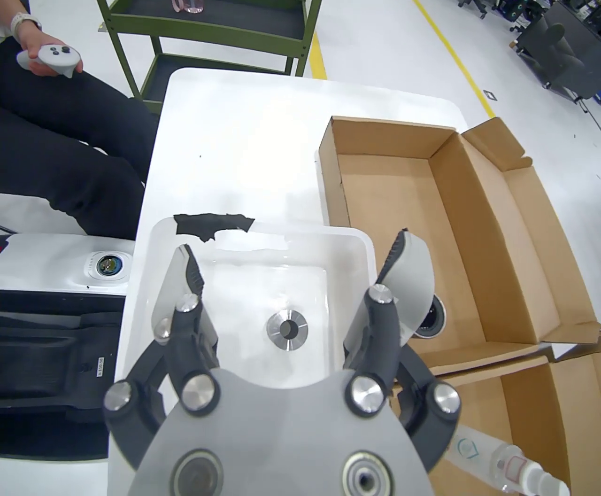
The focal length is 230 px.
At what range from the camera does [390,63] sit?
5.272ft

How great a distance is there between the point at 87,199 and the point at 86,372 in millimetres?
377

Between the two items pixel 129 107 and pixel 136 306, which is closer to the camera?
pixel 136 306

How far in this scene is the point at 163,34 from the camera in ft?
2.206

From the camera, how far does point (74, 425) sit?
419 mm

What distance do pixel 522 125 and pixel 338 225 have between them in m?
2.506

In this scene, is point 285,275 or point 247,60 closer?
point 285,275

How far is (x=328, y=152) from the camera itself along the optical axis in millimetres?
318

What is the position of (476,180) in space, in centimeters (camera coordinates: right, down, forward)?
(26.2, -8.2, 31.1)

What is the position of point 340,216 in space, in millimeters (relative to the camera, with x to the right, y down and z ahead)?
(55, -26, 277)

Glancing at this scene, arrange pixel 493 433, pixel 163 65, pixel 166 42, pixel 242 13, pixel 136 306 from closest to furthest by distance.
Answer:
pixel 136 306
pixel 493 433
pixel 242 13
pixel 163 65
pixel 166 42

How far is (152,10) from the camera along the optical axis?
0.707m

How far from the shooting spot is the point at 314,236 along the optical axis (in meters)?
0.214

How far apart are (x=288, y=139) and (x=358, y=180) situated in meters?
0.132

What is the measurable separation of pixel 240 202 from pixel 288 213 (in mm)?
68

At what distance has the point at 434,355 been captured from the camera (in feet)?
0.842

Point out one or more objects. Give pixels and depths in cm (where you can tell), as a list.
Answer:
- silver metal bushing (286,325): 21.8 cm
- clear plastic tray (348,244)
- green shelf cart (210,43)

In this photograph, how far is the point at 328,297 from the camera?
0.927 ft
